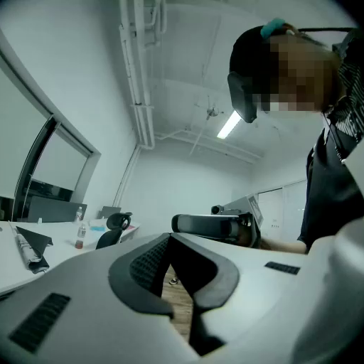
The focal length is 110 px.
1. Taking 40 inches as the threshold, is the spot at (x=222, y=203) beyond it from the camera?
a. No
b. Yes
b
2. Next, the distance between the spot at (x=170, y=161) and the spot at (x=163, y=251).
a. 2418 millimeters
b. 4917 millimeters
a
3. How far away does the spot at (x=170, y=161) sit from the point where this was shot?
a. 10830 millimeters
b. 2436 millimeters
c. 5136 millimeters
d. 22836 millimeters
b
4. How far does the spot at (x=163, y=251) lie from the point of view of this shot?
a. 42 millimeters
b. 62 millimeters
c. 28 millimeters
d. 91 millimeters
d
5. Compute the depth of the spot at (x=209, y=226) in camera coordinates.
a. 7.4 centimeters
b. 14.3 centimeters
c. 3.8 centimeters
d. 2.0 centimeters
b
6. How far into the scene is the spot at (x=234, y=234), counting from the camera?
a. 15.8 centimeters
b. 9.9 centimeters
a
